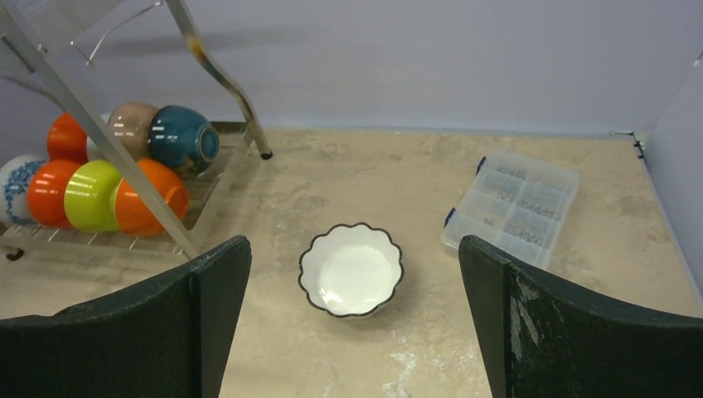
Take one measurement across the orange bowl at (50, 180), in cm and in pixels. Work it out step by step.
Real span ≈ 10.0 cm
Edges: (47, 225), (56, 160)
Span in pixels = √((56 - 47)² + (225 - 160)²) = 66 px
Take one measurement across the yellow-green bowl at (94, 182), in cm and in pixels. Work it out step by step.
Real span ≈ 10.3 cm
Edges: (91, 231), (93, 161)
Span in pixels = √((93 - 91)² + (231 - 161)²) = 70 px
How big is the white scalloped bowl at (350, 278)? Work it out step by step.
Real span ≈ 13.8 cm
Edges: (301, 270), (403, 270)
Span in pixels = 403 - 301 = 102 px
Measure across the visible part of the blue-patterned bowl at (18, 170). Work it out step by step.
Real span ≈ 10.6 cm
Edges: (19, 224), (23, 155)
Span in pixels = √((23 - 19)² + (224 - 155)²) = 69 px
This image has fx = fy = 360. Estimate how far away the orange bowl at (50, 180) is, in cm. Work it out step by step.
Distance from the camera = focal length × real span / span in pixels = 360 × 10.0 / 66 = 54.5 cm
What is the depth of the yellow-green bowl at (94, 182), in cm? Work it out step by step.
Distance from the camera = focal length × real span / span in pixels = 360 × 10.3 / 70 = 53.0 cm
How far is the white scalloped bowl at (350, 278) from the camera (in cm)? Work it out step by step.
Distance from the camera = focal length × real span / span in pixels = 360 × 13.8 / 102 = 48.7 cm
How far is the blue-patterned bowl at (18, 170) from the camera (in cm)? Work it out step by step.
Distance from the camera = focal length × real span / span in pixels = 360 × 10.6 / 69 = 55.3 cm
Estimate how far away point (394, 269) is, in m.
0.490
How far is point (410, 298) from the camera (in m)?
0.486
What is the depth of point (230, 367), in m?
0.457
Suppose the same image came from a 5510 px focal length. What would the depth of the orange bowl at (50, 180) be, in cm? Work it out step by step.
Distance from the camera = focal length × real span / span in pixels = 5510 × 10.0 / 66 = 834.8 cm
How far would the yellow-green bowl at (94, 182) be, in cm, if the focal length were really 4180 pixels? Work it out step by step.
Distance from the camera = focal length × real span / span in pixels = 4180 × 10.3 / 70 = 615.1 cm
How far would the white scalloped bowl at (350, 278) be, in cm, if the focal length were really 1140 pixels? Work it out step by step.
Distance from the camera = focal length × real span / span in pixels = 1140 × 13.8 / 102 = 154.2 cm
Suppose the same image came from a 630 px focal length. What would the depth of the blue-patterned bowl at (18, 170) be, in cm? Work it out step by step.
Distance from the camera = focal length × real span / span in pixels = 630 × 10.6 / 69 = 96.8 cm
